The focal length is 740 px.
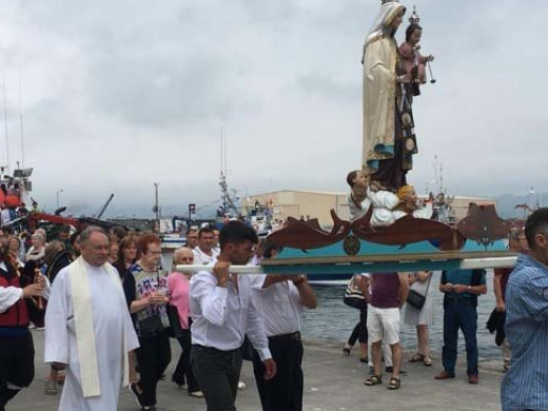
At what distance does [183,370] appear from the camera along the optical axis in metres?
8.90

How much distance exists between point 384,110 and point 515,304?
4603 millimetres

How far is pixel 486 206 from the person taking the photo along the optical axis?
4.52 m

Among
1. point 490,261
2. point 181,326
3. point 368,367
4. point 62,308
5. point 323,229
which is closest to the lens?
point 490,261

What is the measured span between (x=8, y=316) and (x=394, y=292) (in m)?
4.57

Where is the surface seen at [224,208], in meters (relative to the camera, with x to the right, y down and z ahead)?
(-3.11, 0.17, 47.16)

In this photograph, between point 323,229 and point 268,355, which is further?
point 268,355

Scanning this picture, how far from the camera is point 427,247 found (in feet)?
13.7

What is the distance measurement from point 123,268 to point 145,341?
1088 mm

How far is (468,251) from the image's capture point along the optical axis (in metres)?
4.14

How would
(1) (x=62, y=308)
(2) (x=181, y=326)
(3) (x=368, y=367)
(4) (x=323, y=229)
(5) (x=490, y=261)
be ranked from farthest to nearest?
1. (3) (x=368, y=367)
2. (2) (x=181, y=326)
3. (1) (x=62, y=308)
4. (4) (x=323, y=229)
5. (5) (x=490, y=261)

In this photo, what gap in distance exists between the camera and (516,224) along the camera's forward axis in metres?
5.09

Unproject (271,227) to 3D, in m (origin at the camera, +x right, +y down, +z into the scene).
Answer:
(-0.12, 1.05, 35.68)

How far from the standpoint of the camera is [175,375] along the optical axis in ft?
29.4

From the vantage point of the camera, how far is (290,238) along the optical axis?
14.4 feet

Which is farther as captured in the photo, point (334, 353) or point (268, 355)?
point (334, 353)

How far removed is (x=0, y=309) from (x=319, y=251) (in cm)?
321

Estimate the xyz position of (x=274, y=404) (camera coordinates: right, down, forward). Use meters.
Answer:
(0.01, 1.53, 5.68)

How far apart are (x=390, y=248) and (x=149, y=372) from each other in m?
4.17

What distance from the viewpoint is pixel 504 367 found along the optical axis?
9425mm

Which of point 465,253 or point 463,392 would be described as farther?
point 463,392

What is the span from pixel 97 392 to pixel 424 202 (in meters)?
4.49

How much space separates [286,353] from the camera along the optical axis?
5.77 metres
